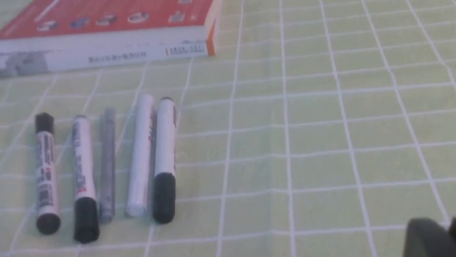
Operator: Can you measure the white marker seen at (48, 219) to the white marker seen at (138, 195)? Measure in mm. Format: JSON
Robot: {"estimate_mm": 61}
